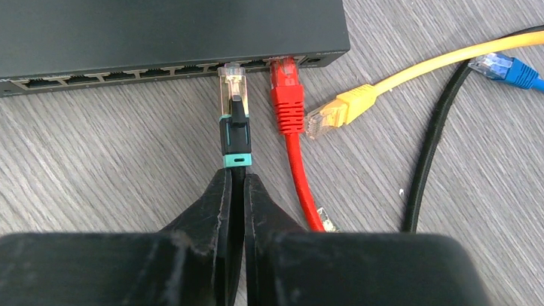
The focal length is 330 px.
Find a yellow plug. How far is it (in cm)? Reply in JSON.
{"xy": [335, 114], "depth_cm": 15.0}
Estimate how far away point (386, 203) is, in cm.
17.1
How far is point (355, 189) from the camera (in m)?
0.167
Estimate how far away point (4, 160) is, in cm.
13.4
